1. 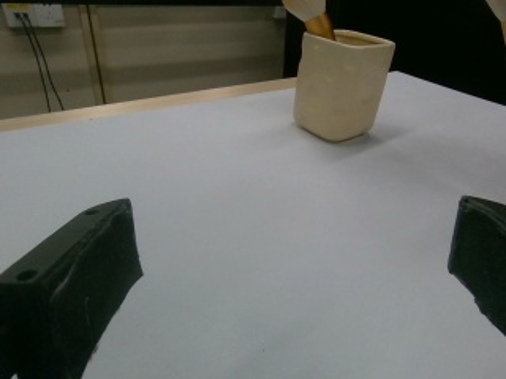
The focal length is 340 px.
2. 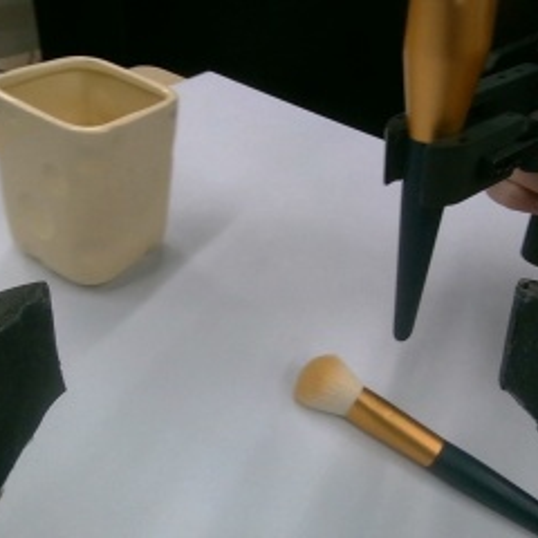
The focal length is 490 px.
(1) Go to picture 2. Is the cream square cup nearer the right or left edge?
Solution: left
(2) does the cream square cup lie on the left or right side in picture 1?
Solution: right
